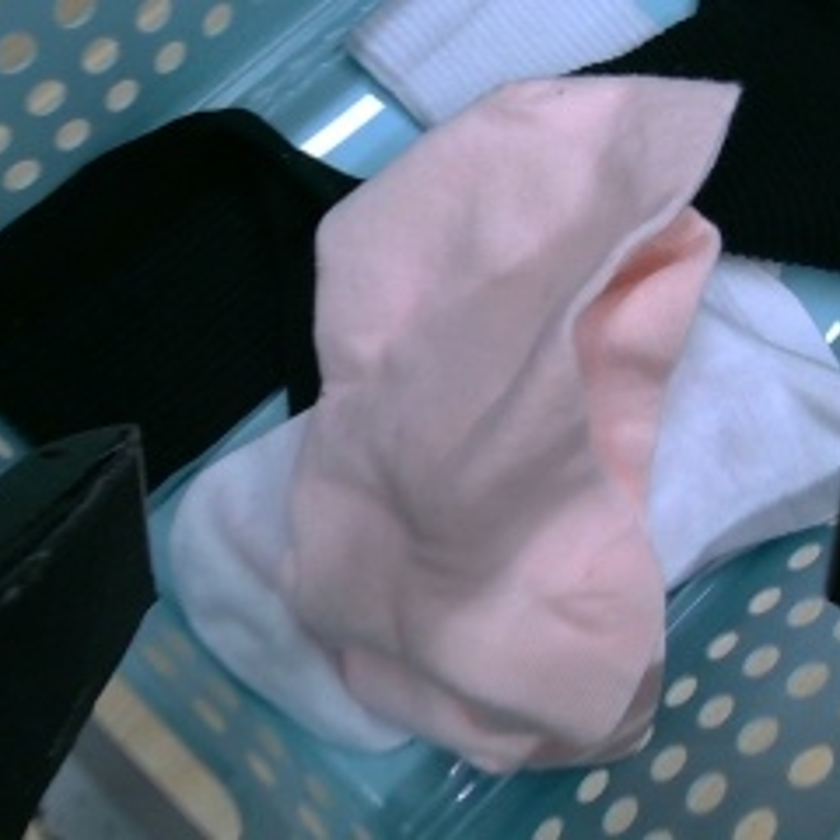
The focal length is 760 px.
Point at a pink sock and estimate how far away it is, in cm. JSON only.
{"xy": [498, 439], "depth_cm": 14.9}
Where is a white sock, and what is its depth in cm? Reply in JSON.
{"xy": [764, 421], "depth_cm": 17.4}
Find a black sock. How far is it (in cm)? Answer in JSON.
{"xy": [134, 288], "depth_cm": 18.9}
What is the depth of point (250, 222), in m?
0.191
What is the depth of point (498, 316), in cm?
15.1
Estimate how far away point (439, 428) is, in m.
0.156
